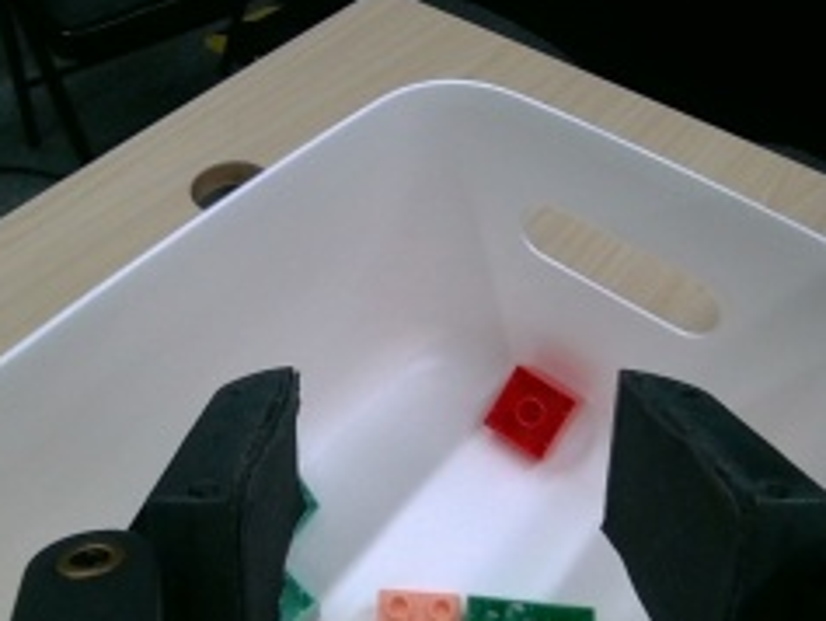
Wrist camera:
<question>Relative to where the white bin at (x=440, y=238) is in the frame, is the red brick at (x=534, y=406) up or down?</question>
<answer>Down.</answer>
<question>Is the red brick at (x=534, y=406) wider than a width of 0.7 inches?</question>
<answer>Yes.</answer>
